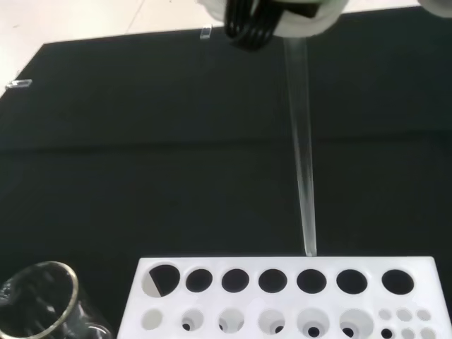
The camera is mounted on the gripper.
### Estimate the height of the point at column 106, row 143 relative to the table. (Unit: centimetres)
0.0 cm

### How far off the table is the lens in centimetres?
37.4 cm

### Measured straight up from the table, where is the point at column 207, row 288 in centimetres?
8.8 cm

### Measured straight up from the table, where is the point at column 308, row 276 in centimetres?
8.3 cm

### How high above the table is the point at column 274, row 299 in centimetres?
8.8 cm

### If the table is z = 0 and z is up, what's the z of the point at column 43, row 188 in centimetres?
0.0 cm

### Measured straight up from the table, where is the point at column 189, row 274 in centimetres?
8.5 cm

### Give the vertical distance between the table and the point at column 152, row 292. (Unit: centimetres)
7.7 cm

